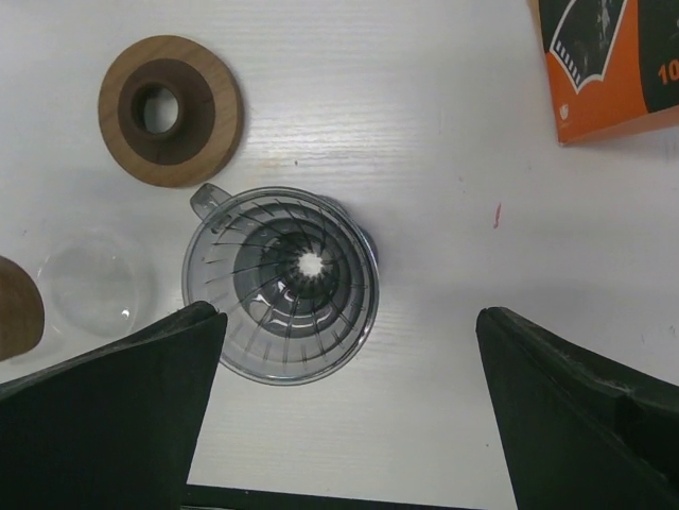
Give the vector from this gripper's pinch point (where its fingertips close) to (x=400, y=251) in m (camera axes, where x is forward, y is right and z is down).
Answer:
(0.160, 0.038, -0.020)

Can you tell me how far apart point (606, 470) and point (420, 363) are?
25.0cm

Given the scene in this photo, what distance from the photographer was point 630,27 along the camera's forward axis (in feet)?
0.627

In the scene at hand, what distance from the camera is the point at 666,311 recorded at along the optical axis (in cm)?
28.8

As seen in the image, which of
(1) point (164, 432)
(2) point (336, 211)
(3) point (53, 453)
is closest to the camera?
(3) point (53, 453)

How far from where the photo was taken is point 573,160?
0.934 ft

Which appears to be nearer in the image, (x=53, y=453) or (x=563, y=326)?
(x=53, y=453)

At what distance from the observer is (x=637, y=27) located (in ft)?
0.613

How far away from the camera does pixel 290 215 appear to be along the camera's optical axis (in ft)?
0.843

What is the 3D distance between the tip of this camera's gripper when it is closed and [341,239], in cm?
9.9

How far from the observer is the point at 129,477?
90mm

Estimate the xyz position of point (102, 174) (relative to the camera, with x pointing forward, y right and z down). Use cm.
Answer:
(33.5, -17.1, -5.8)

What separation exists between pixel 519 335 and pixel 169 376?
84mm

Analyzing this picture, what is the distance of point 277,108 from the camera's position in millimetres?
310

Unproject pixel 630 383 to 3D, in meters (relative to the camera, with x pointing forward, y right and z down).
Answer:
(0.079, 0.052, 0.023)

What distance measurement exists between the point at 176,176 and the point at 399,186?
0.151m

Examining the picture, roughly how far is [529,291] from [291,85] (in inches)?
8.29

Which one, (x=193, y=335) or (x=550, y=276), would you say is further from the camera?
(x=550, y=276)

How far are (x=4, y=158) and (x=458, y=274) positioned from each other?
0.342 metres

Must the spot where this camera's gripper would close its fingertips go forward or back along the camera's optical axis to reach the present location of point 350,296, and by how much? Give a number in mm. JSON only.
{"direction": "forward", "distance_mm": 109}

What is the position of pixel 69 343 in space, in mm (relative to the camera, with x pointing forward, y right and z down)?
(358, -208, 68)

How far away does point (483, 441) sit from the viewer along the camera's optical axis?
318 mm

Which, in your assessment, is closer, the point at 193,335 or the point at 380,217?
the point at 193,335

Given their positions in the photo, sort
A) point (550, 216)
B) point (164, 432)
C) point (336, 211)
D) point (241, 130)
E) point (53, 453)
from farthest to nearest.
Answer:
point (241, 130), point (550, 216), point (336, 211), point (164, 432), point (53, 453)

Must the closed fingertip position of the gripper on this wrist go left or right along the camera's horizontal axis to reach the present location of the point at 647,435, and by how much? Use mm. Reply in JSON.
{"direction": "right", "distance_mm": 40}

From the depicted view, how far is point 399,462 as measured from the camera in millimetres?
330

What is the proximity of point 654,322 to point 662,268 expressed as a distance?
0.118 ft
